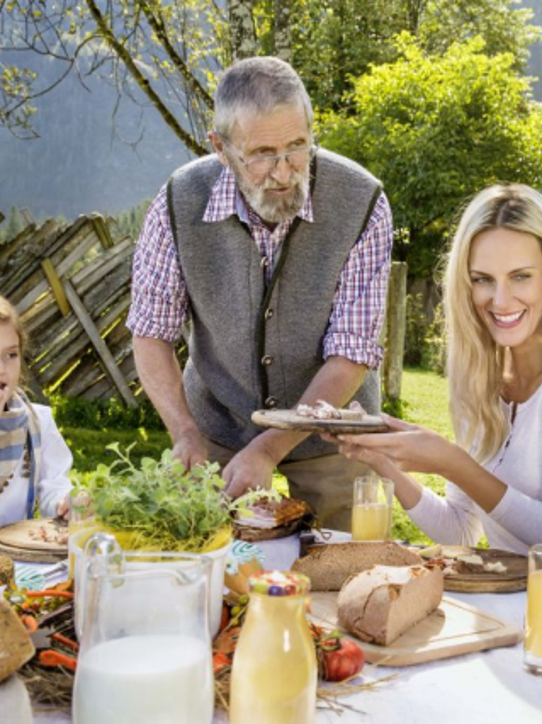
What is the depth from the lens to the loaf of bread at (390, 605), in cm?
186.9
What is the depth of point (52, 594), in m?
1.87
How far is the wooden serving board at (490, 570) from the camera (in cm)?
224.2
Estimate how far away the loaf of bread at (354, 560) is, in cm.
220.1
